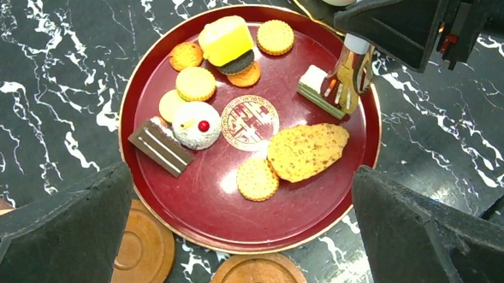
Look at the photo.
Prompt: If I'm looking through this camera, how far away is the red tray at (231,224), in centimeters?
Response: Around 41.2 centimeters

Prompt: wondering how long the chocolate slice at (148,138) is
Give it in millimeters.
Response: Around 70 millimeters

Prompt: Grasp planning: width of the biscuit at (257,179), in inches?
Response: Around 1.7 inches

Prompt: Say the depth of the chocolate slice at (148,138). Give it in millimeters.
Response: Around 403 millimeters

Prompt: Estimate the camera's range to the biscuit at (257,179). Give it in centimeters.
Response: Around 41.4 centimeters

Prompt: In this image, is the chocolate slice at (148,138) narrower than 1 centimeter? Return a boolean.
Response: False

